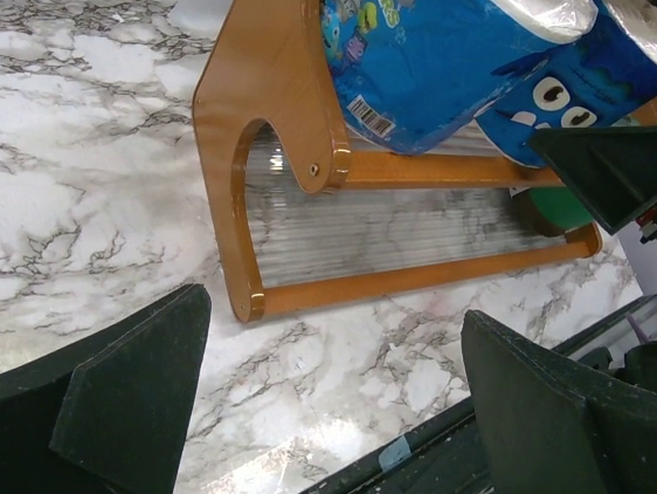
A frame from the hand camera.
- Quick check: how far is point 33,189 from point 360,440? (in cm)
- 30.0 cm.
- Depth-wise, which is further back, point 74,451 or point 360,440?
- Point 360,440.
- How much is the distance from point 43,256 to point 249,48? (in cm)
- 18.6 cm.
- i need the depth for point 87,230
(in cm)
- 31.8 cm.
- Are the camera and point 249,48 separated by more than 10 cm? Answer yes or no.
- Yes.
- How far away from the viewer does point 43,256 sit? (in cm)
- 30.0 cm.
